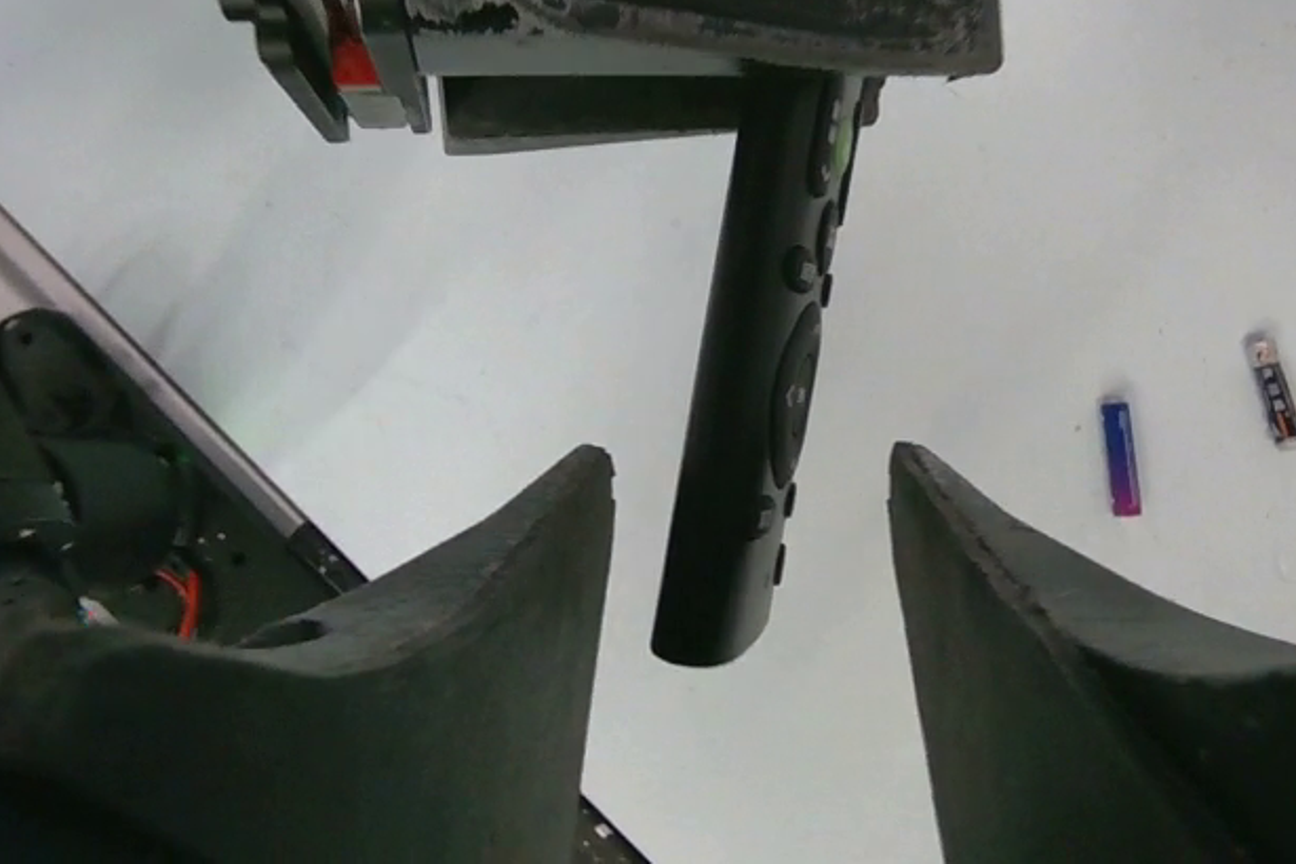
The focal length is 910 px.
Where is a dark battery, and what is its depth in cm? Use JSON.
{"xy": [1263, 352], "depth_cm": 34.3}
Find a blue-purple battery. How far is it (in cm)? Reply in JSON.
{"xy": [1115, 411], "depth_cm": 34.5}
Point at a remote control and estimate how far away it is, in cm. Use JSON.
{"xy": [799, 104], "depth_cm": 12.6}
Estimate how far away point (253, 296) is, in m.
0.393
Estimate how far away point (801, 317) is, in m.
0.127
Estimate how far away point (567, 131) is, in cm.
15.3
